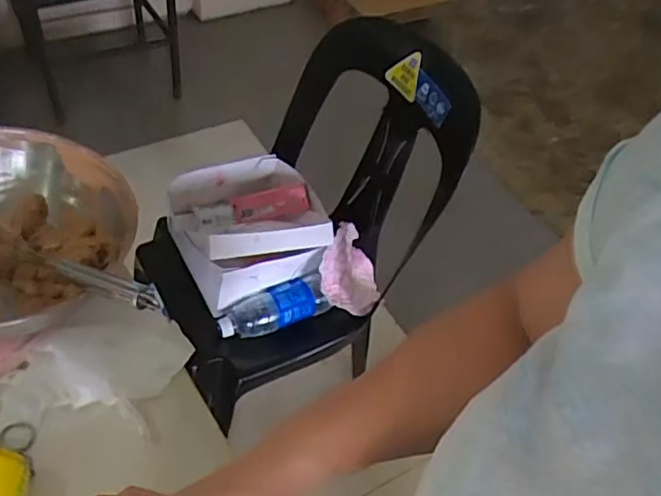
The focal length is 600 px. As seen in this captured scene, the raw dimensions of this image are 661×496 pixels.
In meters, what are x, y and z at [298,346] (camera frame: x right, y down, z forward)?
(-0.053, 0.160, 0.971)

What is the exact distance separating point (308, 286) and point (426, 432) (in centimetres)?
63.1

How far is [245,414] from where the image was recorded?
129.5 cm

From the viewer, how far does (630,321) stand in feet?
0.64

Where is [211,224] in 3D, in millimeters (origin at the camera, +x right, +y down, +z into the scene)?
(-211, -41, 1046)

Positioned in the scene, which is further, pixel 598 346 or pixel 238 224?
pixel 238 224

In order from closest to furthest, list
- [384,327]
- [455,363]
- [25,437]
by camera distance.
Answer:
[455,363]
[25,437]
[384,327]

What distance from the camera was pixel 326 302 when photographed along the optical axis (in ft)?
3.25

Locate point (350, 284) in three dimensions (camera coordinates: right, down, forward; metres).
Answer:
(0.034, 0.063, 1.027)

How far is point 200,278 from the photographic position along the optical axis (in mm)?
1008

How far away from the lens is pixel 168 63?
6.247 feet

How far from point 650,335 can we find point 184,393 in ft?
1.40

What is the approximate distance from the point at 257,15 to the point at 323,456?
2.04m

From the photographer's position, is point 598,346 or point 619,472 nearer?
point 619,472

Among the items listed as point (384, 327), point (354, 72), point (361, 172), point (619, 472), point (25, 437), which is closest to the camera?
point (619, 472)

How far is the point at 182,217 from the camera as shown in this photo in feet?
3.41

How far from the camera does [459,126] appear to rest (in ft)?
2.76

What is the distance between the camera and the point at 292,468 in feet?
1.17

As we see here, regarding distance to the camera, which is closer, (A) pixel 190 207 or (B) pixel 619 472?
(B) pixel 619 472

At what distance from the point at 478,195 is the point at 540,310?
1.46m

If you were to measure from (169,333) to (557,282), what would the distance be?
0.37 metres

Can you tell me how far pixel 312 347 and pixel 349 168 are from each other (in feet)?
1.32

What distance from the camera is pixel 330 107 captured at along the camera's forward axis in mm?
1036
